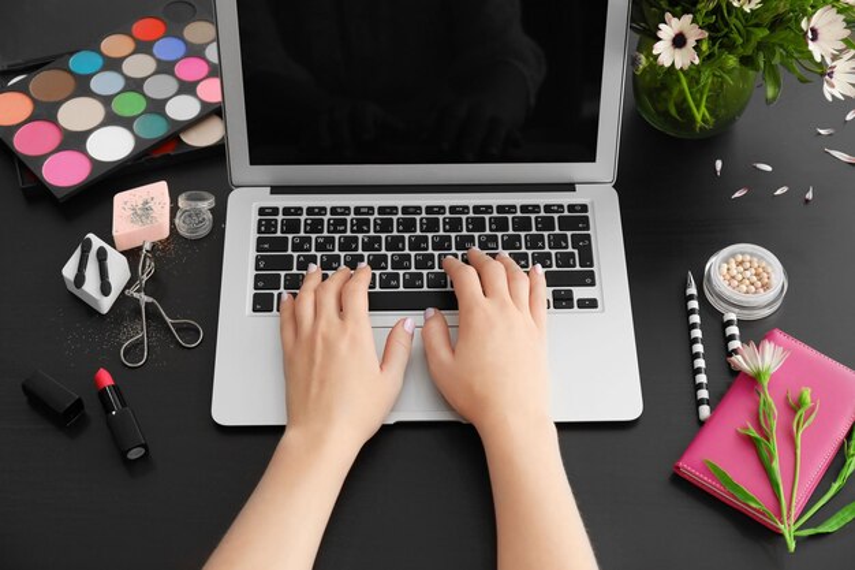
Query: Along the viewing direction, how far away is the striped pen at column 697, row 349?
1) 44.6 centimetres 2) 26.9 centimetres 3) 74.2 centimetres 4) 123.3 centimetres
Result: 4
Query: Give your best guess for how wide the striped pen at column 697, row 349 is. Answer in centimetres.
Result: 0.9 centimetres
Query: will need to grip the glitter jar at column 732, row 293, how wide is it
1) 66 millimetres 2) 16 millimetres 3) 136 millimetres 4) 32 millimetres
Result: 1
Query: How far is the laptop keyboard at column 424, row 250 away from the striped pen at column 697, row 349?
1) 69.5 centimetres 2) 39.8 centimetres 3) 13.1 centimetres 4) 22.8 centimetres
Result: 4
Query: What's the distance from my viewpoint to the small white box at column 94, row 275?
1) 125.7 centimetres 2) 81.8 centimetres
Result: 1
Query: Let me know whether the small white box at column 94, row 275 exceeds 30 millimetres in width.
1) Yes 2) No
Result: 1
